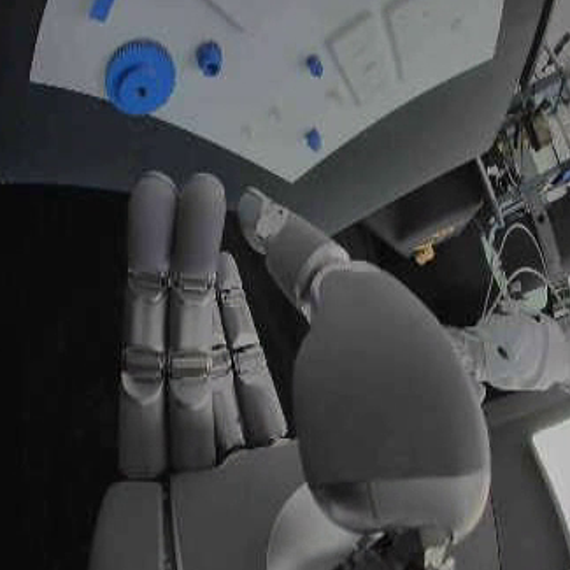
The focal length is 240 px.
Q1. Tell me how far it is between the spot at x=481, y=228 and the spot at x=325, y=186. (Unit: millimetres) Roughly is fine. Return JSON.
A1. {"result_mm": 1818}

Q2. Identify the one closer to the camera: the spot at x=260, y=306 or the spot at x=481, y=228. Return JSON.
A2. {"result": "spot at x=260, y=306"}

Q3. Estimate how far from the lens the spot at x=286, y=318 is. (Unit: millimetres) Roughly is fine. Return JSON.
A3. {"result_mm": 1037}

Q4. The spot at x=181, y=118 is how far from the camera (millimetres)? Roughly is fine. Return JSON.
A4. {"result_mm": 219}

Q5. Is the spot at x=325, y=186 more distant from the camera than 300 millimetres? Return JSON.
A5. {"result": true}

